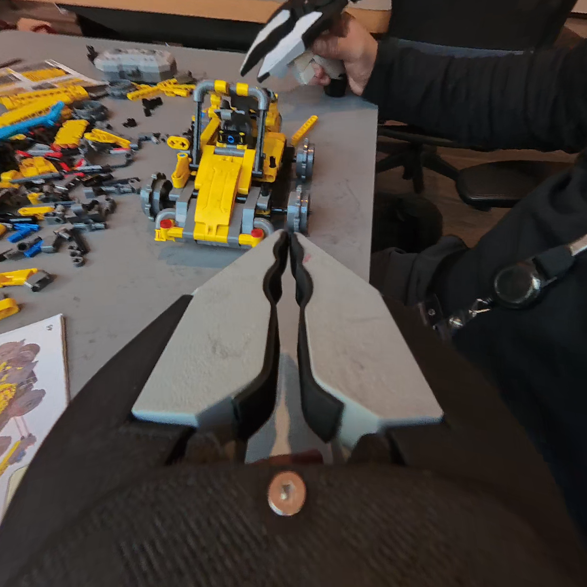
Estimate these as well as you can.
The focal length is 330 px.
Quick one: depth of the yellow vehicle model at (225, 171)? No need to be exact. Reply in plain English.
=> Looking through the camera, the yellow vehicle model at (225, 171) is about 0.23 m away.
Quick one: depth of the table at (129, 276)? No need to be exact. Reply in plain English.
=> Looking through the camera, the table at (129, 276) is about 0.23 m away.
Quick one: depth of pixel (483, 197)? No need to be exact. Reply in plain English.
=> Looking through the camera, pixel (483, 197) is about 0.39 m away.
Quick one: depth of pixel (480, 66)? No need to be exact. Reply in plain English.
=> Looking through the camera, pixel (480, 66) is about 0.37 m away.
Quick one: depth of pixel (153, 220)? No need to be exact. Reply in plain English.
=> Looking through the camera, pixel (153, 220) is about 0.25 m away.
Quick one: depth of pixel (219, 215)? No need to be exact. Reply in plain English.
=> Looking through the camera, pixel (219, 215) is about 0.22 m away.
